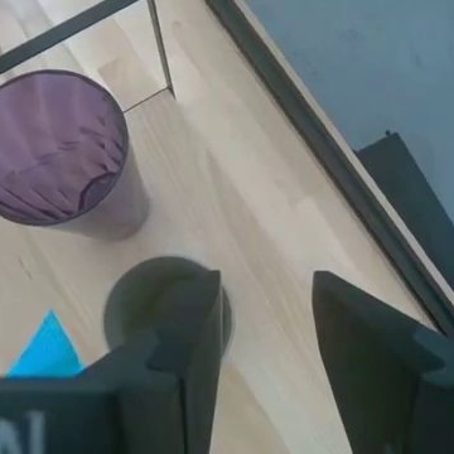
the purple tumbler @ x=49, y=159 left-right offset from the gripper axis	left: 13.3cm
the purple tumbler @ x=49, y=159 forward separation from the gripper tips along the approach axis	19.4cm
